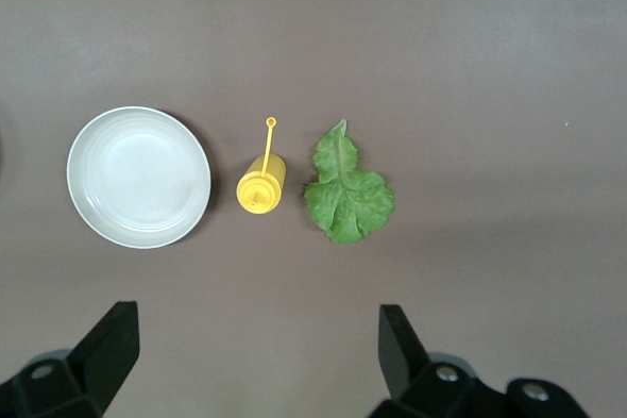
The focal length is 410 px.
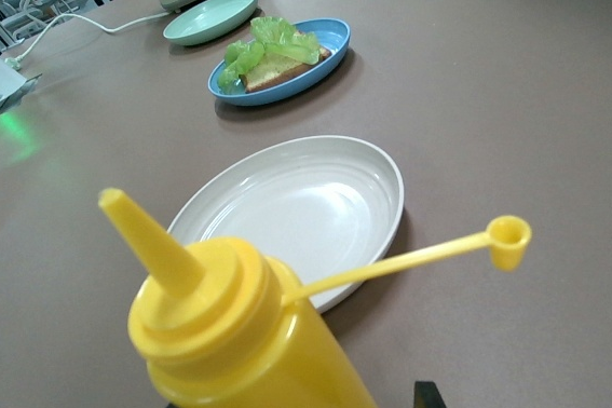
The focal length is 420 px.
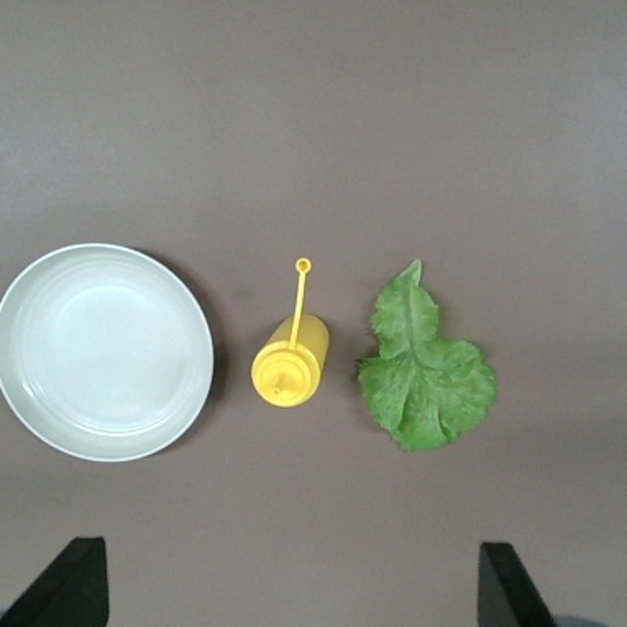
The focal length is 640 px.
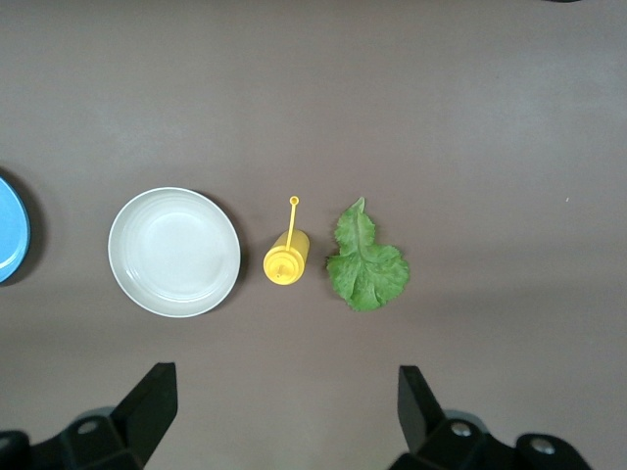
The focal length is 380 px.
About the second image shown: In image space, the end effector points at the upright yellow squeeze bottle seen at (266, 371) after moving up.
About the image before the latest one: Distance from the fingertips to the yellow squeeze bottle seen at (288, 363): 27.0 centimeters.
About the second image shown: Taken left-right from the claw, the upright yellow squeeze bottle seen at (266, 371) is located 0.8 centimeters left.
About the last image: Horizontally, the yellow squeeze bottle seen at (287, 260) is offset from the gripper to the left.
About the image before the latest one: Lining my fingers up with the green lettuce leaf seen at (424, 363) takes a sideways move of 8.9 centimeters right.
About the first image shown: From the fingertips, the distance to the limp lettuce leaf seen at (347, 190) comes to 41.7 centimeters.
